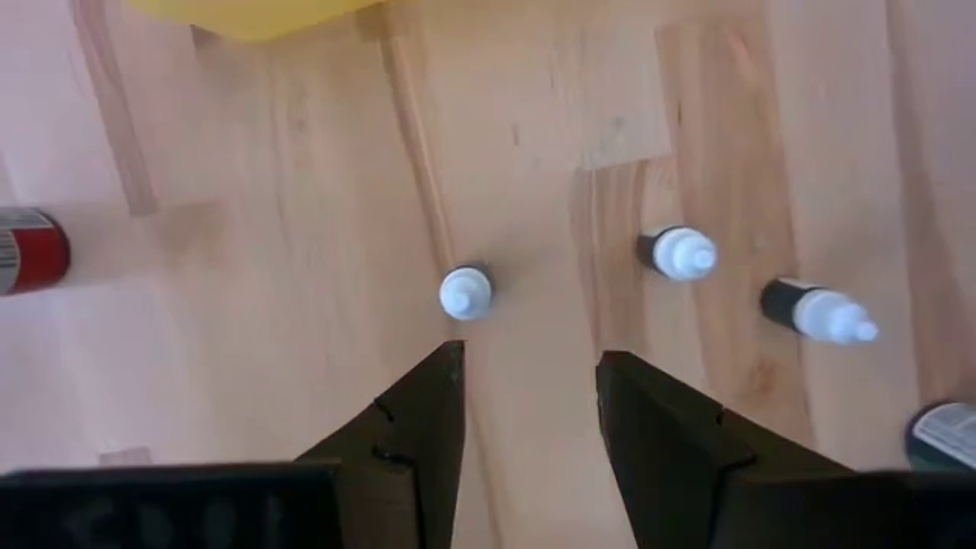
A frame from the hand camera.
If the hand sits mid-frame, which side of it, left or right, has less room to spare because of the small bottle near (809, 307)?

Right.

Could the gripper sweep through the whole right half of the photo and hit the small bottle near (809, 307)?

Yes.

